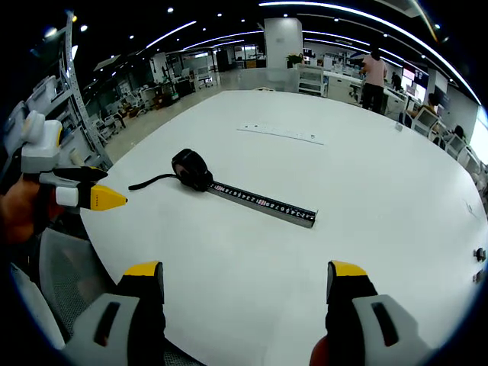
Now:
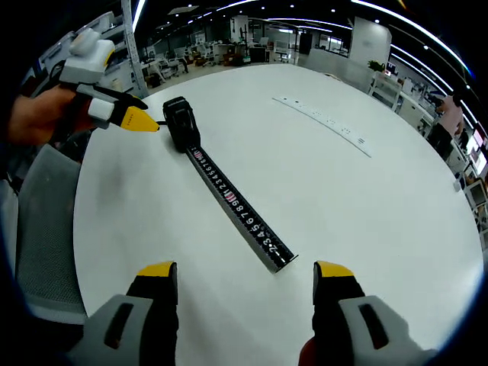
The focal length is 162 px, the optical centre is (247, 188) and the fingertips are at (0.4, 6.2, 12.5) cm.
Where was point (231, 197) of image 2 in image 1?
[263, 202]
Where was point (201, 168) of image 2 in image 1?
[230, 195]
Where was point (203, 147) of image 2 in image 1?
[216, 182]
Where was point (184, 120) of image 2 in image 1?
[195, 169]
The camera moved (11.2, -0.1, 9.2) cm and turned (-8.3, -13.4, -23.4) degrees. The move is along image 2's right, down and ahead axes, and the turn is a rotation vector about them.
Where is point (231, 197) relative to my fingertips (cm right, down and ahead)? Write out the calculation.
In image 1: (263, 202)
Lens distortion: small
Corrected for the turn = (263, 202) rotated by (8.3, 13.4, 23.4) degrees = (299, 192)
Parallax in x = 299 - 231 = 68 px
Pixels from centre = 299 - 247 = 52 px
Depth = (focal length · move right - pixels from centre · move ahead) / parallax = (162 · 11.2 - 52 · 9.2) / 68 = (1814.4 - 478.4) / 68 = 1336 / 68 = 19.6 cm
Right of the camera = (x - centre x) · depth / focal length = (231 - 247) · 19.6 / 162 = -1.9 cm
Down from the camera = (y - centre y) · depth / focal length = (197 - 188) · 19.6 / 162 = 1.1 cm
From the fingertips = (right, down, depth) - fingertips = (-1.9, 1.1, 19.6) - (0.4, 6.2, 12.5) = (-2.3, -5.1, 7.1) cm
Is that point where the fingertips would close? no
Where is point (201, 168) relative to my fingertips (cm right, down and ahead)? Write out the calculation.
In image 1: (230, 195)
Lens distortion: small
Corrected for the turn = (230, 195) rotated by (8.3, 13.4, 23.4) degrees = (270, 172)
Parallax in x = 270 - 201 = 69 px
Pixels from centre = 270 - 247 = 23 px
Depth = (focal length · move right - pixels from centre · move ahead) / parallax = (162 · 11.2 - 23 · 9.2) / 69 = (1814.4 - 211.6) / 69 = 1602.8 / 69 = 23.2 cm
Right of the camera = (x - centre x) · depth / focal length = (201 - 247) · 23.2 / 162 = -6.6 cm
Down from the camera = (y - centre y) · depth / focal length = (168 - 188) · 23.2 / 162 = -2.9 cm
From the fingertips = (right, down, depth) - fingertips = (-6.6, -2.9, 23.2) - (0.4, 6.2, 12.5) = (-7.0, -9.1, 10.7) cm
Is that point where the fingertips would close? no
